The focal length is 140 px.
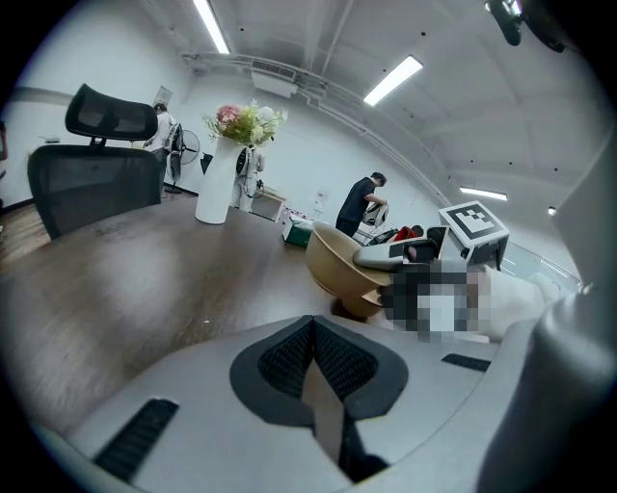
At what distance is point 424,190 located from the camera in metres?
3.47

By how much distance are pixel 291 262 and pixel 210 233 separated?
0.21 meters

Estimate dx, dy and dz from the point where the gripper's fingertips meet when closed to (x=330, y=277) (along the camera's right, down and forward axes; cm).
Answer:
(1.4, -1.9, 3.9)

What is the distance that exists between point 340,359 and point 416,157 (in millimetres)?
4495

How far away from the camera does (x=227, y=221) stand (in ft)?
1.39

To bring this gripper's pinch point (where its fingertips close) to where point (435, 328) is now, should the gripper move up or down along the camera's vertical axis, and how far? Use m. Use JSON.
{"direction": "down", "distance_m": 0.021}

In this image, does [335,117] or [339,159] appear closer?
[335,117]

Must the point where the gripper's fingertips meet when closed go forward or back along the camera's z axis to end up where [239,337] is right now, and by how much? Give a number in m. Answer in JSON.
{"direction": "back", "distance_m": 0.038}

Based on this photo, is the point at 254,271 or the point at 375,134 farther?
the point at 375,134

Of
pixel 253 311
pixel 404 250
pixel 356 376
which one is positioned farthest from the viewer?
pixel 253 311

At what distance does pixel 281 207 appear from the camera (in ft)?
7.88

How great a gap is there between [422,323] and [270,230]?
1.620ft

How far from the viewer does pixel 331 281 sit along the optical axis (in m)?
0.15

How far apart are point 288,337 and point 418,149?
4.60m

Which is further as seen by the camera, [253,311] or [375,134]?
[375,134]

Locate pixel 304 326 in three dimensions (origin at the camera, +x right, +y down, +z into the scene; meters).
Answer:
(-0.004, 0.056, 0.092)

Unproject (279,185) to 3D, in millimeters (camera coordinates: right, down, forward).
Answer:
(-655, -1300, 2981)

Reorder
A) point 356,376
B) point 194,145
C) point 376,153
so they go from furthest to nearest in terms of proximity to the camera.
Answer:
point 376,153, point 194,145, point 356,376

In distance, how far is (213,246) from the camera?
275mm

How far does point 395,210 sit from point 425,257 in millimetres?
4171

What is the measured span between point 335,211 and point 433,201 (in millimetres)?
3300

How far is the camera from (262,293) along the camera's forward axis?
8.74 inches

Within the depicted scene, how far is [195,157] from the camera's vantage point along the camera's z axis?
7.872 feet

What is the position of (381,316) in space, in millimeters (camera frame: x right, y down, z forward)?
(161, 159, 288)

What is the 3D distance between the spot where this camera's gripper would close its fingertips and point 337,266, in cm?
4.9

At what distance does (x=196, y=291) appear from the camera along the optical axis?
0.538 ft

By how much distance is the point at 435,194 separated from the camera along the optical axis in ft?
10.73
